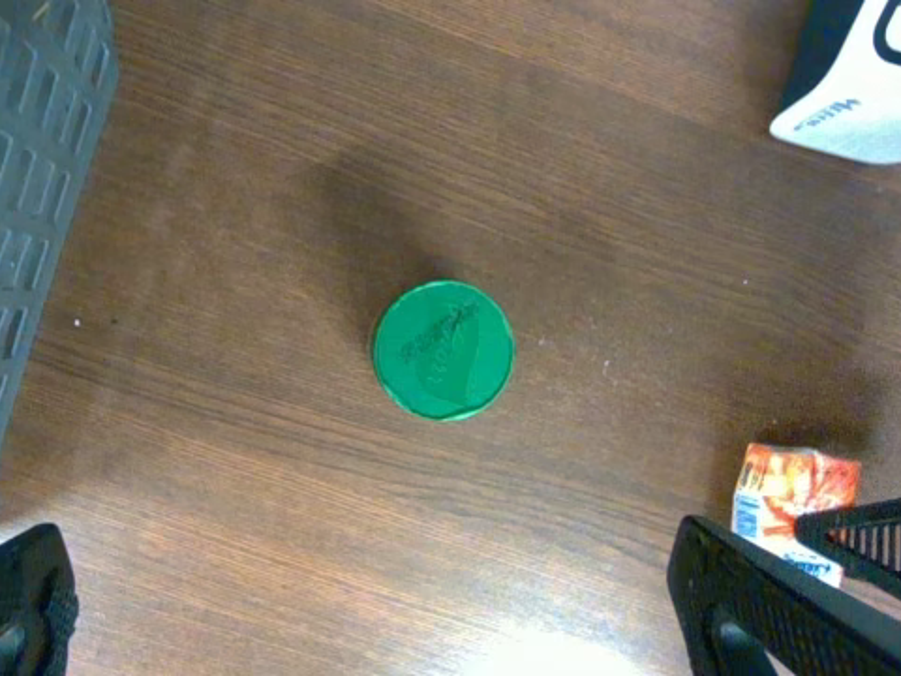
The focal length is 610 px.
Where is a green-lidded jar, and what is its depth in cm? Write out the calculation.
Location: (442, 337)
Edges: (395, 400), (493, 302)
Size in pixels = sqrt((493 - 395)^2 + (400 - 302)^2) = 139 px
Real size ≈ 6.5 cm
Depth = focal length * real size / size in pixels = 610 * 6.5 / 139 = 28.5 cm
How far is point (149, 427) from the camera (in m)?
0.361
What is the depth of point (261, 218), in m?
0.363
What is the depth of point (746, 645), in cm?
7.9
